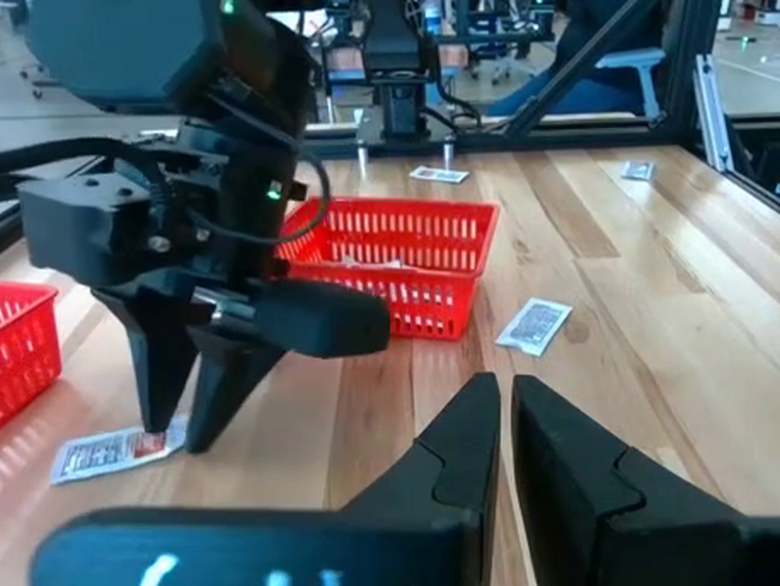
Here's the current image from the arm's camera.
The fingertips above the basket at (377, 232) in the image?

No.

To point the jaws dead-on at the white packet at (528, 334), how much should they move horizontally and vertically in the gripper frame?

It's 3.3 centimeters right and 8.9 centimeters down in the gripper's frame.

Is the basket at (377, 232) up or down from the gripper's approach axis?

To aim directly at the basket at (377, 232), the end effector must shift, in its own frame, down.

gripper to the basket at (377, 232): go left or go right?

Should be left.

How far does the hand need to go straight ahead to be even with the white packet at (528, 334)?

24.8 centimeters forward.

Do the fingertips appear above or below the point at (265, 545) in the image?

The fingertips appear above the point at (265, 545) in the image.

